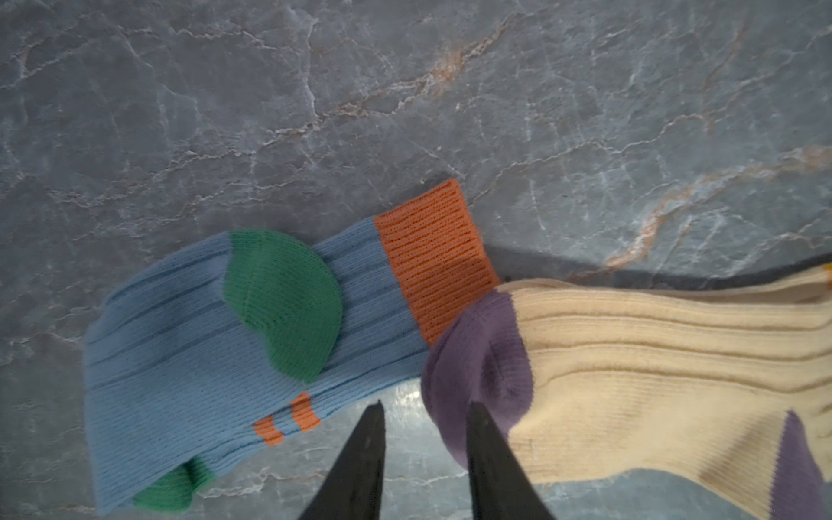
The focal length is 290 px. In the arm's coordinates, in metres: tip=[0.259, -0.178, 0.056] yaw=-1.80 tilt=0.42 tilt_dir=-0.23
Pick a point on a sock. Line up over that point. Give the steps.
Sock: pixel (683, 383)
Going straight down, the gripper lands at: (420, 390)
Error right in the picture ≈ 0.111 m
Error up in the picture ≈ -0.002 m
Picture right, in the arm's axes = (cos(yaw), sin(yaw)) = (cos(-1.80), sin(-1.80)) = (-0.227, -0.974)
Picture up, in the arm's axes = (-sin(yaw), cos(yaw)) = (0.974, -0.227)
Move = error right × picture right + error up × picture up = 0.111 × (-0.227, -0.974) + (-0.002) × (0.974, -0.227) = (-0.027, -0.108) m
Goal = tip + move = (0.259, -0.178) + (-0.027, -0.108) = (0.232, -0.286) m
Distance to move = √((-0.027)² + (-0.108)²) = 0.111 m
Already lined up (within 0.02 m)? 0.111 ≥ 0.02, so no
